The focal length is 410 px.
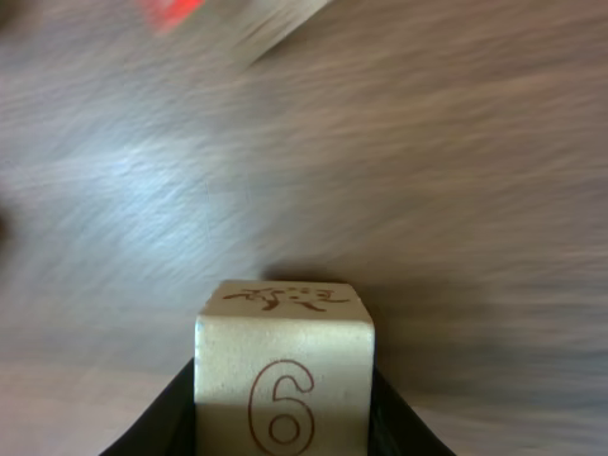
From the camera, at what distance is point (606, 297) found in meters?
0.084

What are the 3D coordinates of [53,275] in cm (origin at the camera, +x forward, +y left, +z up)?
(12.8, 8.1, -1.5)

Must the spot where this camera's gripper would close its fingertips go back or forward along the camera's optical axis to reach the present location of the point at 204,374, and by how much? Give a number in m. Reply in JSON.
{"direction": "back", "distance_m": 0.025}

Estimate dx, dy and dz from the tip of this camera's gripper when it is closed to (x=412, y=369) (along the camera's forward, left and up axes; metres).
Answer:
(0.003, -0.031, 0.002)

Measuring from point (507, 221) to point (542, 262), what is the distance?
1.1 cm

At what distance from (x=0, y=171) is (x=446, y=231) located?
0.138 m

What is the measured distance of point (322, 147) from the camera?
97 mm

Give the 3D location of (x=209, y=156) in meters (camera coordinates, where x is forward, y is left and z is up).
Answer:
(0.106, 0.025, 0.019)

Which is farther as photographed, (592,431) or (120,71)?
(120,71)

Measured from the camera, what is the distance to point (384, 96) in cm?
9.2

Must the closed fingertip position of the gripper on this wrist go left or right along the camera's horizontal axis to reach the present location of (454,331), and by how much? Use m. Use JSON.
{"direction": "right", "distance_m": 0.039}

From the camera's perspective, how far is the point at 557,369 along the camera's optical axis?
0.290 feet

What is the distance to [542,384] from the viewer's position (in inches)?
3.53

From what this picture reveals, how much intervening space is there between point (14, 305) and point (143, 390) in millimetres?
57

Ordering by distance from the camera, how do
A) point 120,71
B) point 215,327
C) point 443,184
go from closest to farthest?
point 215,327, point 443,184, point 120,71

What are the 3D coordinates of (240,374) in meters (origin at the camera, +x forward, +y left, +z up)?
(0.070, 0.011, -0.025)

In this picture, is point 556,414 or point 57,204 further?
point 57,204

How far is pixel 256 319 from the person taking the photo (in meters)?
0.070

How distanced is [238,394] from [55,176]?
0.312 feet

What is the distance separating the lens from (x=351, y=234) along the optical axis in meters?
0.098

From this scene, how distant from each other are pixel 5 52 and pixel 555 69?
0.492 feet

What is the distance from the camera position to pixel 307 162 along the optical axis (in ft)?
0.323

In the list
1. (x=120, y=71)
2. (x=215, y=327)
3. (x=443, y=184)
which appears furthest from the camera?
(x=120, y=71)

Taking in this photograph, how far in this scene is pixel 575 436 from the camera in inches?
3.50

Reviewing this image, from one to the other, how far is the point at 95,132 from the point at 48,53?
0.094 feet

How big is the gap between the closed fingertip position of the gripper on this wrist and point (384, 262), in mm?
36
